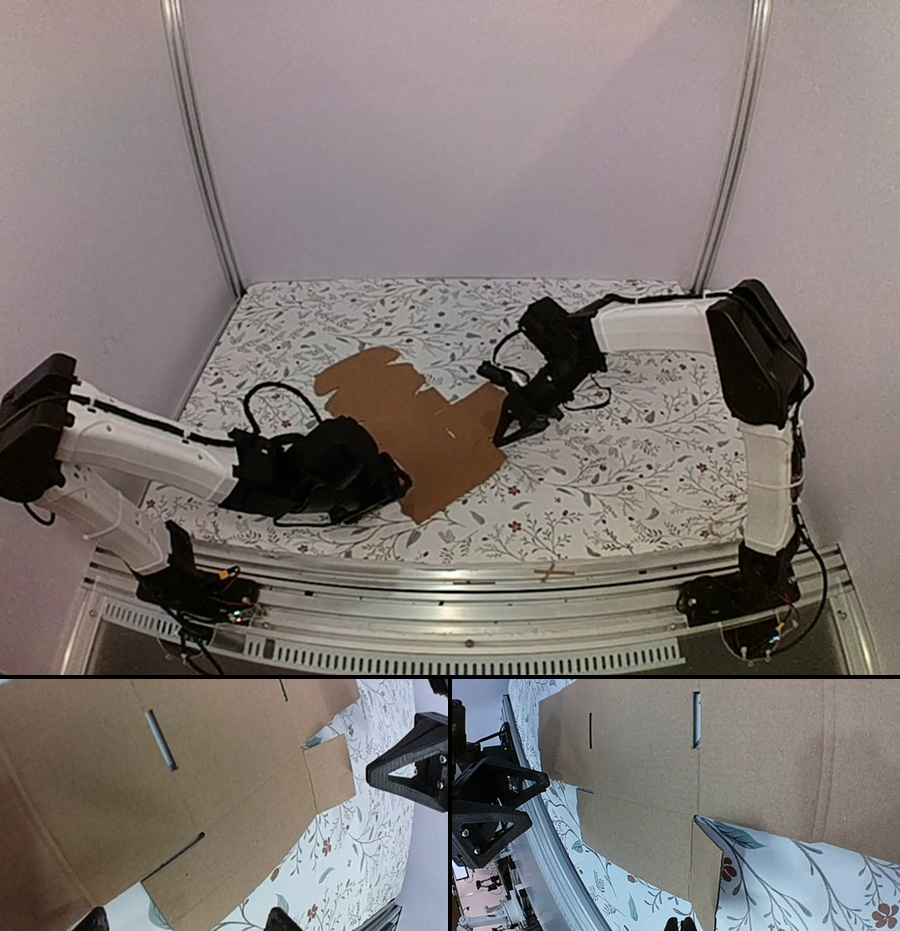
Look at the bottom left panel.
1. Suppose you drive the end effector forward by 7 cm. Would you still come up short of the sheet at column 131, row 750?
No
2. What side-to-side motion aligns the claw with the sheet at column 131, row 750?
Left by 0.025 m
